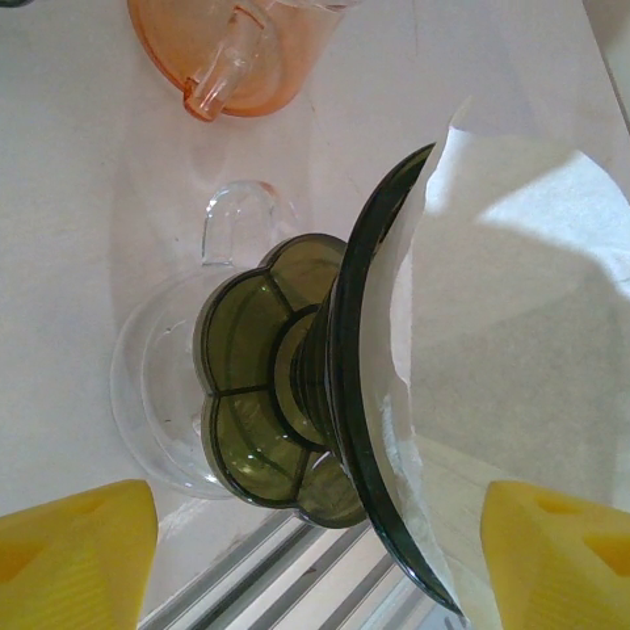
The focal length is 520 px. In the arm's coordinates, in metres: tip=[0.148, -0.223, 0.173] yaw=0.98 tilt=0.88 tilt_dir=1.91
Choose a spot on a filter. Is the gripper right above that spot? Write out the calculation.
Filter: at (534, 330)
Where the gripper would land: (320, 506)
Gap right in the image ≈ 0.079 m
Gap up in the image ≈ 0.041 m
Image right, in the arm's axes = (cos(yaw), sin(yaw)) = (cos(0.98), sin(0.98)) = (0.557, 0.830)
Image up, in the arm's axes = (-sin(yaw), cos(yaw)) = (-0.830, 0.557)
Move = gap right × image right + gap up × image up = 0.079 × (0.557, 0.830) + 0.041 × (-0.830, 0.557) = (0.010, 0.088) m
Target = tip + move = (0.148, -0.223) + (0.010, 0.088) = (0.158, -0.135) m
Distance to move = √(0.010² + 0.088²) = 0.089 m
Lined up (within 0.02 m)? 0.089 ≥ 0.02, so no
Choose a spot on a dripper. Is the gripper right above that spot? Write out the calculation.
Dripper: at (286, 381)
Where the gripper would land: (320, 506)
Gap right in the image ≈ 0.029 m, ignoring height (the point only appears left of the landing spot because of the viewpoint)
Gap up in the image ≈ 0.029 m
Image right, in the arm's axes = (cos(yaw), sin(yaw)) = (cos(0.98), sin(0.98)) = (0.557, 0.830)
Image up, in the arm's axes = (-sin(yaw), cos(yaw)) = (-0.830, 0.557)
Move = gap right × image right + gap up × image up = 0.029 × (0.557, 0.830) + 0.029 × (-0.830, 0.557) = (-0.008, 0.040) m
Target = tip + move = (0.148, -0.223) + (-0.008, 0.040) = (0.140, -0.183) m
Distance to move = √((-0.008)² + 0.040²) = 0.041 m
Lined up (within 0.02 m)? 0.041 ≥ 0.02, so no
